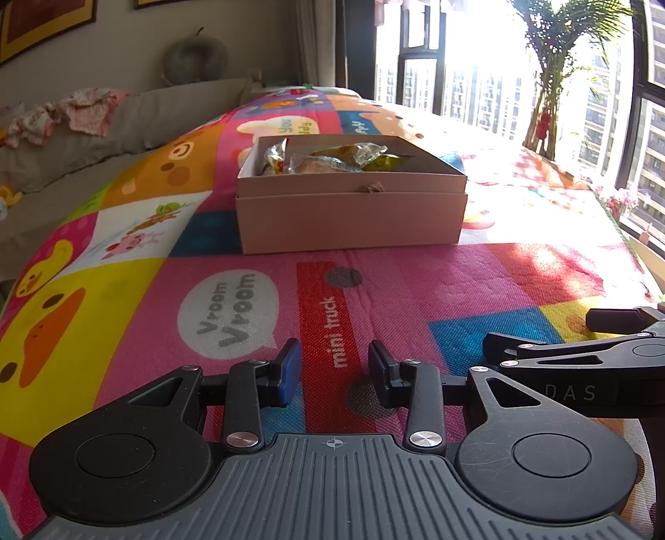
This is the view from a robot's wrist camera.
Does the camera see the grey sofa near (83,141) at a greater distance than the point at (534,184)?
Yes.
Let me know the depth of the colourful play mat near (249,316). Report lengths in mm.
195 millimeters.
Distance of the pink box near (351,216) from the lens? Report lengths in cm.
25.0 centimeters.
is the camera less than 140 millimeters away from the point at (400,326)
No.
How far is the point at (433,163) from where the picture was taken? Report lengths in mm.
301 millimeters.
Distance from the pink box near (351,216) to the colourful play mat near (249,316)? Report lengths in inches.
4.5 inches.
